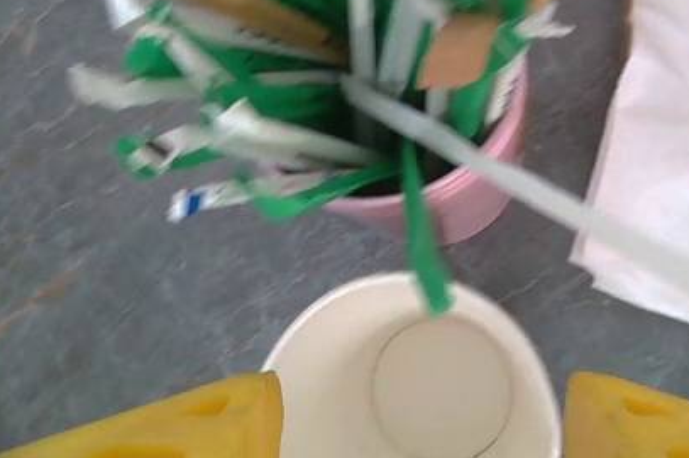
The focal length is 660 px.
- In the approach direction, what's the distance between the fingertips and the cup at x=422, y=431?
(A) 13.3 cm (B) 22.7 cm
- (A)
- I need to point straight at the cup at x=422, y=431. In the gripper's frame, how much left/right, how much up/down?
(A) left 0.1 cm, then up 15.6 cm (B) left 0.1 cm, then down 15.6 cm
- (B)
